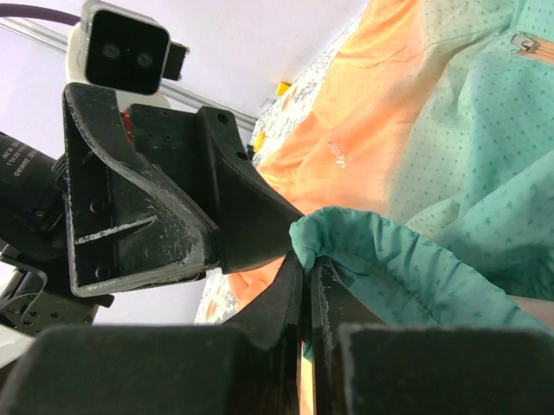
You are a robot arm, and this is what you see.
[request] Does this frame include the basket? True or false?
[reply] false
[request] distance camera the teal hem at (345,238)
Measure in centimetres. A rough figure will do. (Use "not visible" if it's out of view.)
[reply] 13
